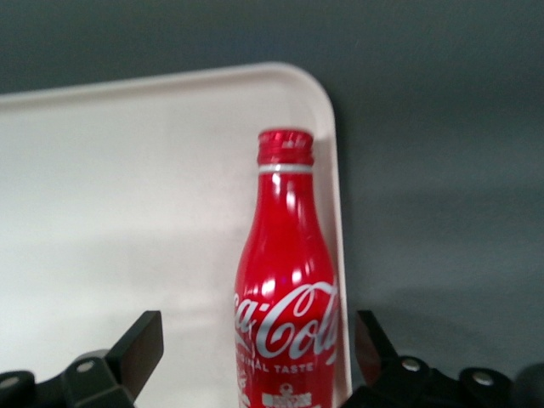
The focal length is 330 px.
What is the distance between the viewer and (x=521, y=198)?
181mm

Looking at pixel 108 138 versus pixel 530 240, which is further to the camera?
pixel 108 138

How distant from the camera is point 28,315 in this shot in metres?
0.21

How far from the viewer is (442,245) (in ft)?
0.61

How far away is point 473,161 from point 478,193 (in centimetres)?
1.8

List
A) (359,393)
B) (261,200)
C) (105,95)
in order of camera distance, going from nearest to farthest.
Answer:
(359,393), (261,200), (105,95)

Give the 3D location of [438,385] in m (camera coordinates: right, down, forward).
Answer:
(0.046, 0.051, 0.091)

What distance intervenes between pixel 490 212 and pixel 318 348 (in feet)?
0.41

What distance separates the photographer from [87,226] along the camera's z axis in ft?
0.68

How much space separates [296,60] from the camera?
7.54 inches

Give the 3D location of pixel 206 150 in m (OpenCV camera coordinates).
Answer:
(-0.042, -0.032, 0.198)

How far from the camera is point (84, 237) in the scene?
0.21 m

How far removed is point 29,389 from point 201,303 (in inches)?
4.41

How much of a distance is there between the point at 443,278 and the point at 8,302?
275 millimetres

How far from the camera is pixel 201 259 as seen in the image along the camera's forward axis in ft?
0.66

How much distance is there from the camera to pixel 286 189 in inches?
6.11

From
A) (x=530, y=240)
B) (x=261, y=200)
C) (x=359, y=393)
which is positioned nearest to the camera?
(x=359, y=393)

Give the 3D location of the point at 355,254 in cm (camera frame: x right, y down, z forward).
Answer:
(4.7, 2.9, 19.2)

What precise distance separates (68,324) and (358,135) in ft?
0.72

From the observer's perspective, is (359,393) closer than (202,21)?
Yes

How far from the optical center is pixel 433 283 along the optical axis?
0.617ft

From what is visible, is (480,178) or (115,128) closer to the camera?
(480,178)

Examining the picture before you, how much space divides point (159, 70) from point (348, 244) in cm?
15.6
